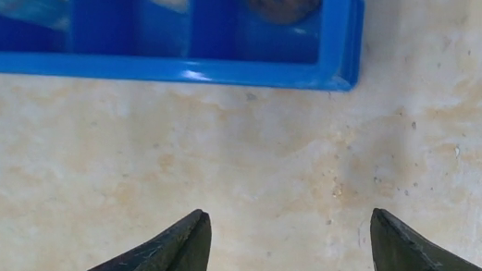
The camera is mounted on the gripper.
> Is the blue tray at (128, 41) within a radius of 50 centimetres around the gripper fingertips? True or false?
true
